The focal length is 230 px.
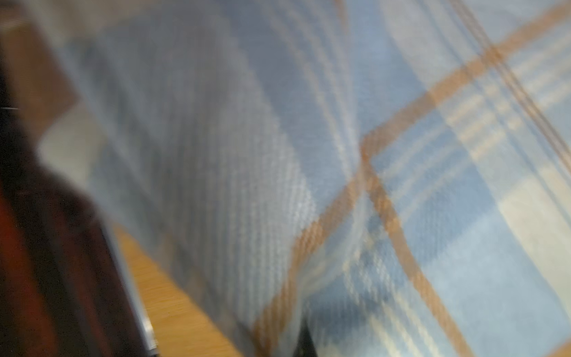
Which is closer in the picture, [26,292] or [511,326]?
[511,326]

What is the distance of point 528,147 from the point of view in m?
0.094

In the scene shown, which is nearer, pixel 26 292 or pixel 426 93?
pixel 426 93

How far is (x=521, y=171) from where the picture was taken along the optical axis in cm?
9.4

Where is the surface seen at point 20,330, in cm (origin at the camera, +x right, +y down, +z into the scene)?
(-36.2, 19.4, 29.7)

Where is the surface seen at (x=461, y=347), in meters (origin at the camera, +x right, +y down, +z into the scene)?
(0.069, 0.063, 0.093)

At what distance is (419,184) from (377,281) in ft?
0.128

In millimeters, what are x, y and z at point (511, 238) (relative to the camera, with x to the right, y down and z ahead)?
(88, 22, 94)

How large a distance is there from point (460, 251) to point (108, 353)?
0.533 m

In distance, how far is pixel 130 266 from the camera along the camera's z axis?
36.3 centimetres

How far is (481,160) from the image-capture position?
0.304 ft

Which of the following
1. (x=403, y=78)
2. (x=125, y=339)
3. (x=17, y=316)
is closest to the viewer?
(x=403, y=78)

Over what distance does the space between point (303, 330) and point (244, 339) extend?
2.0 cm

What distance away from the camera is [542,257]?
0.094m

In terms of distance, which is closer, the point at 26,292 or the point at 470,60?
the point at 470,60

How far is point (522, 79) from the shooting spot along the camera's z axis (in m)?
0.093

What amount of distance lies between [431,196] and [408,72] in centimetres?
4.6

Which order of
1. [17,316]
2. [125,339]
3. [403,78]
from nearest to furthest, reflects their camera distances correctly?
[403,78], [17,316], [125,339]

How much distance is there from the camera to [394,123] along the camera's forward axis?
0.091 meters

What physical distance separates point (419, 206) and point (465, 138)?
31mm

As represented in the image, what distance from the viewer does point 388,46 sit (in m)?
0.089

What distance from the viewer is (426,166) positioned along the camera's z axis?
3.60 inches

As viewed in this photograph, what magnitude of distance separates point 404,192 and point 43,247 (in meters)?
0.504
